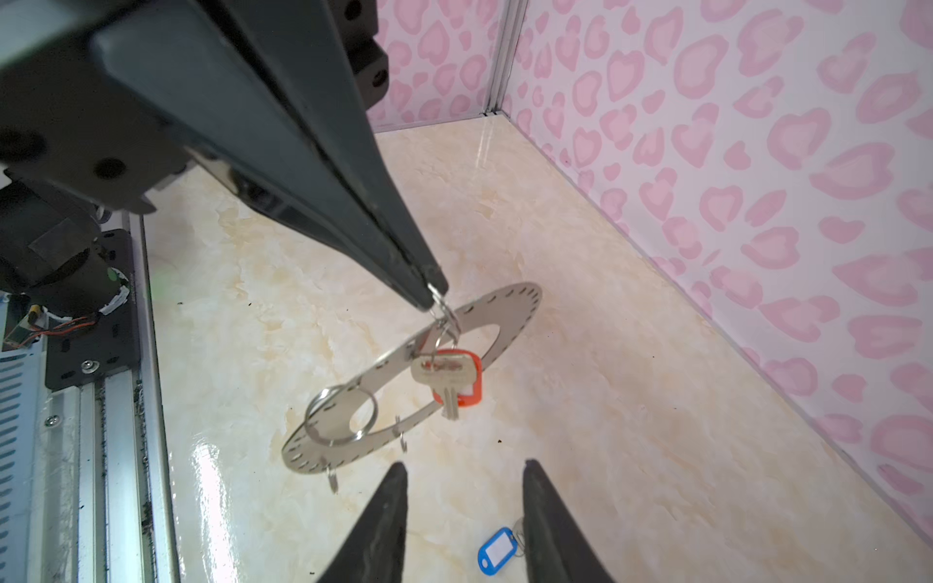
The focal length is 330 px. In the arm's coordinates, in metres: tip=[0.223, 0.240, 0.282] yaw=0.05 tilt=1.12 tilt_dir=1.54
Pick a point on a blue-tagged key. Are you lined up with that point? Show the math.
Blue-tagged key: pixel (496, 550)
Where the gripper would land, going straight down: (415, 531)
Gap right in the picture ≈ 0.077 m
Gap up in the picture ≈ -0.015 m
Picture right, in the arm's axes = (cos(yaw), sin(yaw)) = (cos(0.05), sin(0.05)) = (0.999, 0.050)
Picture up, in the arm's axes = (-sin(yaw), cos(yaw)) = (-0.050, 0.999)
Move = gap right × picture right + gap up × picture up = 0.077 × (0.999, 0.050) + (-0.015) × (-0.050, 0.999) = (0.078, -0.011) m
New position = tip + move = (0.223, 0.240) + (0.078, -0.011) = (0.301, 0.229) m
Distance to move = √(0.078² + (-0.011)²) = 0.079 m
Lined up (within 0.02 m)? 0.079 ≥ 0.02, so no
